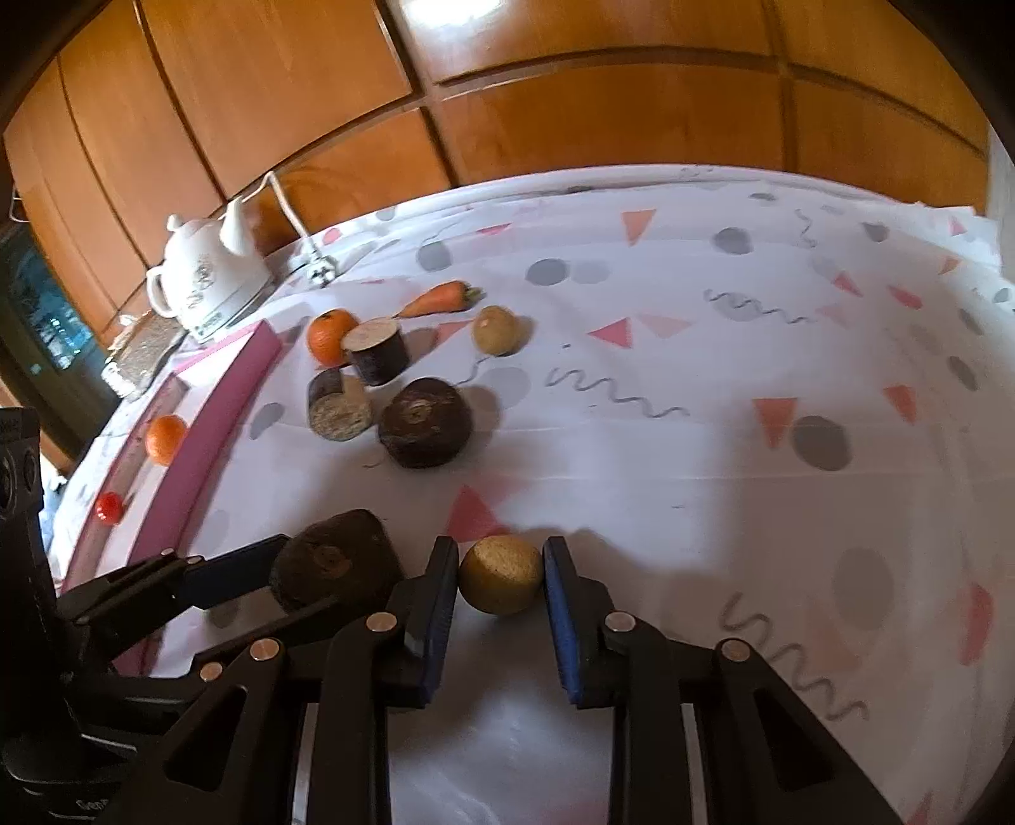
Rejecting the object shown lower in the frame, which of the dark round fruit at (424, 428) or the tan fruit at (502, 568) would be chosen?
a) the tan fruit
b) the dark round fruit
-> b
In a re-render with exponential distance fog, which would show stronger contrast, the carrot or the dark round fruit at (424, 428)?
a) the dark round fruit
b) the carrot
-> a
With view-space z negative in front of the camera, would the carrot or the tan fruit at (502, 568) have a z of smaller magnitude? Choose the carrot or the tan fruit at (502, 568).
a) the tan fruit
b) the carrot
-> a
Leaving out the nearer of the dark round fruit at (424, 428) and the tan fruit at (502, 568) to the camera, is the dark round fruit at (424, 428) the one left?
a) yes
b) no
-> a
